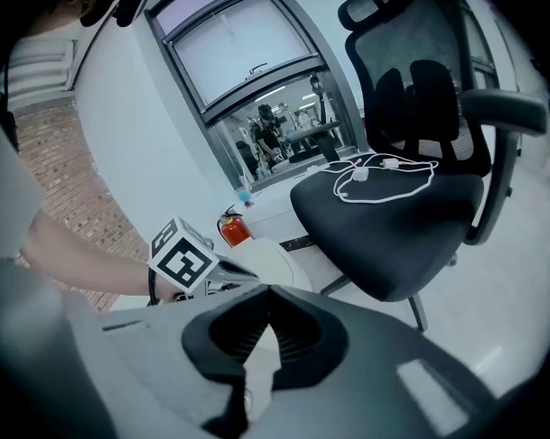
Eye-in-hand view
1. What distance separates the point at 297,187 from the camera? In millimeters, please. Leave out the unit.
507
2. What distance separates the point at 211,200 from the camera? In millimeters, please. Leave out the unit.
746
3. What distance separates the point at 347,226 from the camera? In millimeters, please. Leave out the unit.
256
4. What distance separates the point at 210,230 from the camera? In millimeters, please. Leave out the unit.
865
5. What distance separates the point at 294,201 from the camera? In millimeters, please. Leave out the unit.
476
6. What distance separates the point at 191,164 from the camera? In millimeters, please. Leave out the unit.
638
